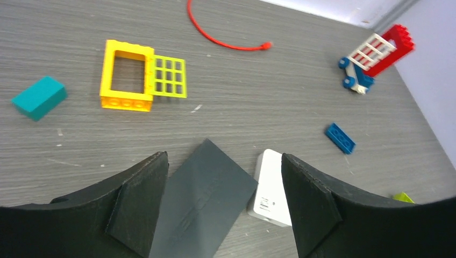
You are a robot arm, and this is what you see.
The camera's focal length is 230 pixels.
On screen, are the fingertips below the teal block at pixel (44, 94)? Yep.
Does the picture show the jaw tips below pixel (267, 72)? Yep.
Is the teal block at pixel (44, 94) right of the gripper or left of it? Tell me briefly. The teal block at pixel (44, 94) is positioned to the gripper's left.
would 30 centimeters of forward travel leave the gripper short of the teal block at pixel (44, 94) nope
